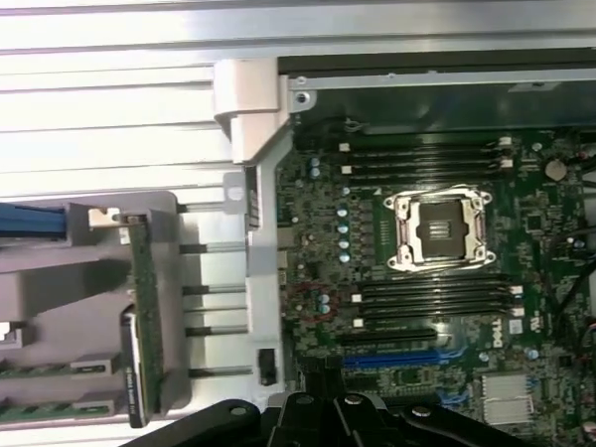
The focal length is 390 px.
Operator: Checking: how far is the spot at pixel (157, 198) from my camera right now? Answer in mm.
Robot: 374
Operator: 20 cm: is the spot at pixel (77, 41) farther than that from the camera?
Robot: yes
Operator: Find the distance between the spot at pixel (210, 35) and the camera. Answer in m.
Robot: 0.385
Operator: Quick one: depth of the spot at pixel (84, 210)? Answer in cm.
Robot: 35.5
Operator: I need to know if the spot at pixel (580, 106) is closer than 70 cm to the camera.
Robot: yes
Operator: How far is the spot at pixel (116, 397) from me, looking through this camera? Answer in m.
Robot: 0.350
